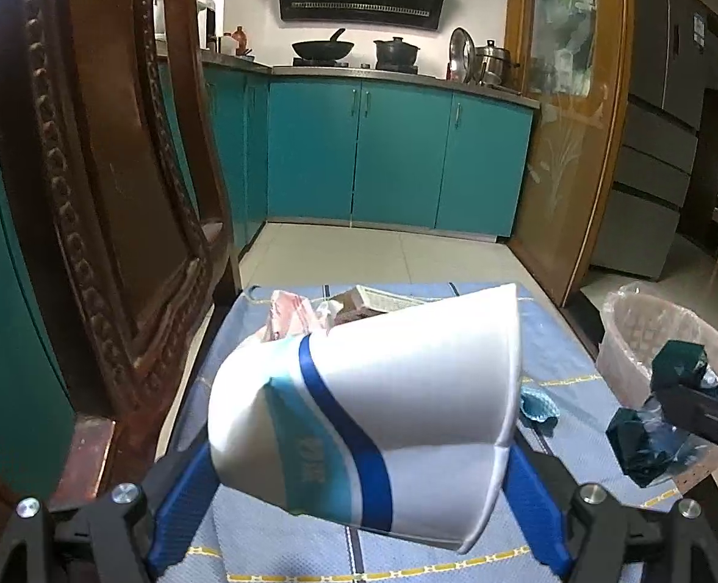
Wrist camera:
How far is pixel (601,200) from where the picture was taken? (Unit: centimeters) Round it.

125 cm.

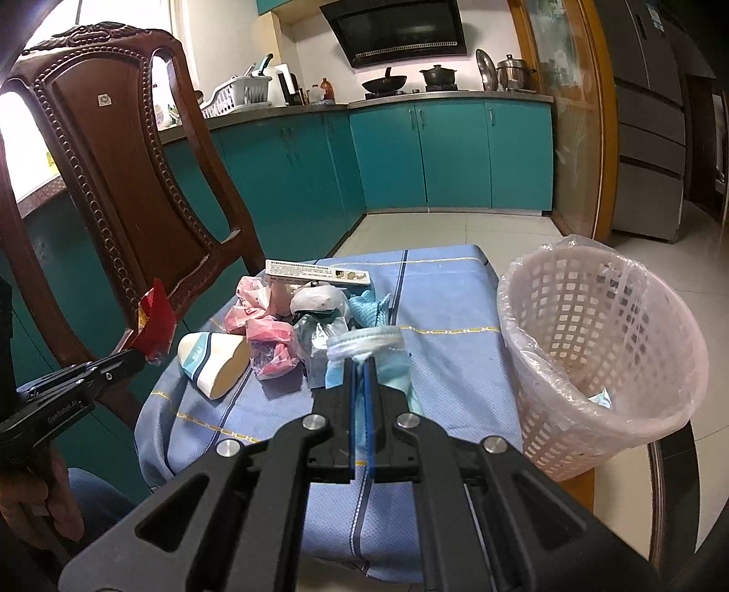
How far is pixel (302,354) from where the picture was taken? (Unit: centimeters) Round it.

25 cm.

